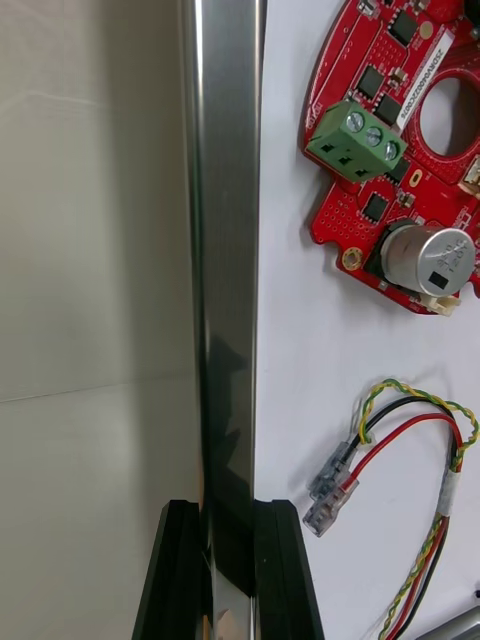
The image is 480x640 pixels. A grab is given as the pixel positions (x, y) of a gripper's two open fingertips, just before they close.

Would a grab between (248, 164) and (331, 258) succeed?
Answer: No

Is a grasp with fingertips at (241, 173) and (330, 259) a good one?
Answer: No

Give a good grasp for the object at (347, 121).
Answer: [[308, 201], [384, 88]]

